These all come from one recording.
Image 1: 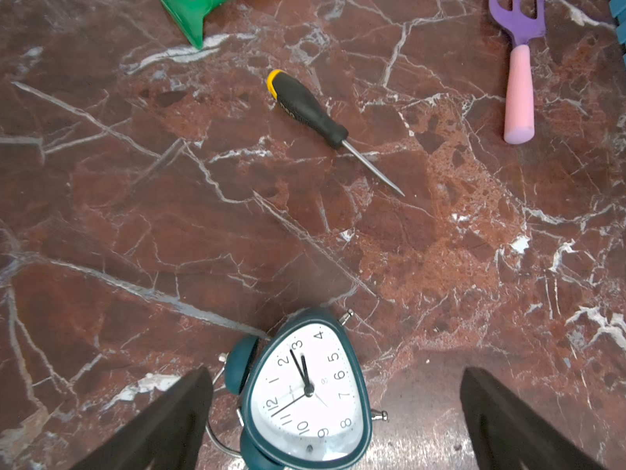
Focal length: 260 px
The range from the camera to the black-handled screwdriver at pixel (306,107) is 23.6 cm.
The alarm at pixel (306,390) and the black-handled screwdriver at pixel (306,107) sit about 21.0 cm from each other.
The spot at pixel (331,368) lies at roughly 16.8 cm from the camera.
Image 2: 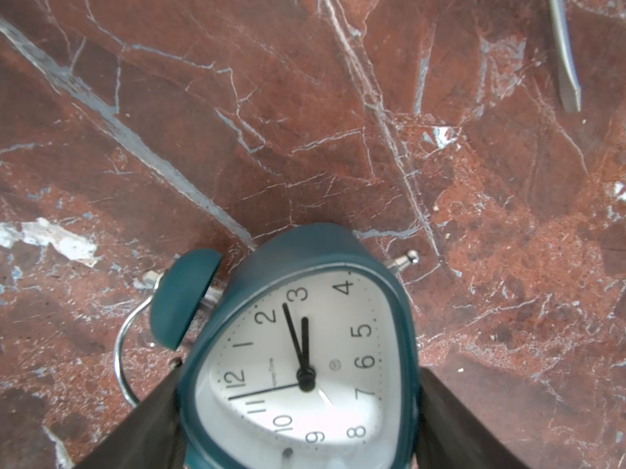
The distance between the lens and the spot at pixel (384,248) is 13.7 cm.
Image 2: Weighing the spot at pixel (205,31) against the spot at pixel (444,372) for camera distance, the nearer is the spot at pixel (205,31).
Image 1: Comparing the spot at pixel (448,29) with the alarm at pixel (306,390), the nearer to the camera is the alarm at pixel (306,390).
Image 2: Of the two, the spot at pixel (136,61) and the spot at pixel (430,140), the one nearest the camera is the spot at pixel (136,61).
